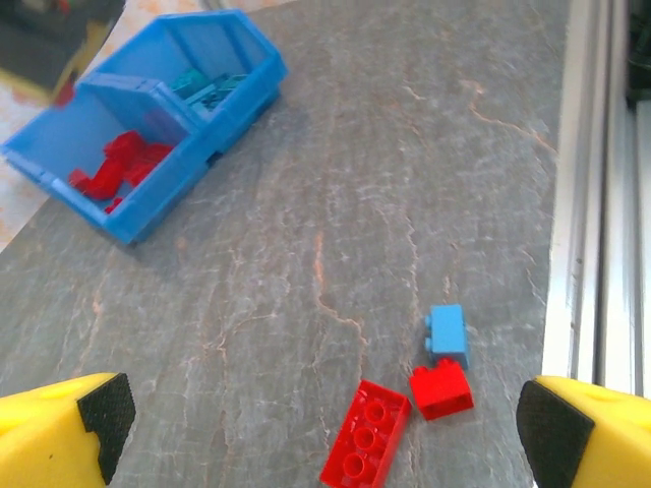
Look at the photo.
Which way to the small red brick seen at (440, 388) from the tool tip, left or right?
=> right
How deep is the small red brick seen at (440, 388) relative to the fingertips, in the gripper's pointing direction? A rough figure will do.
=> ~10 cm
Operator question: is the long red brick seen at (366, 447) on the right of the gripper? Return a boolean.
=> true
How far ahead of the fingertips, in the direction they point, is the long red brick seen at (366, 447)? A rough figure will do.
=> ~9 cm
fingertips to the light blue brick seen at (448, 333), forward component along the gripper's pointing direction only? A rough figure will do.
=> ~13 cm
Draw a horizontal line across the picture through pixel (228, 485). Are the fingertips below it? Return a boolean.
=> false
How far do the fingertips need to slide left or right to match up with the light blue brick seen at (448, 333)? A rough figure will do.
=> right: 8 cm
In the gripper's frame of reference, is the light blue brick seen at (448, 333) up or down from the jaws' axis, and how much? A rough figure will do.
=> down: 9 cm
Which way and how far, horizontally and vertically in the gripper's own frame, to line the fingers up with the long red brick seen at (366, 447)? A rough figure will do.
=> right: 2 cm and down: 14 cm
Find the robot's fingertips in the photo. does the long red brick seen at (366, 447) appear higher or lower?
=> lower
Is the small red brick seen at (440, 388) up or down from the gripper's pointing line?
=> down
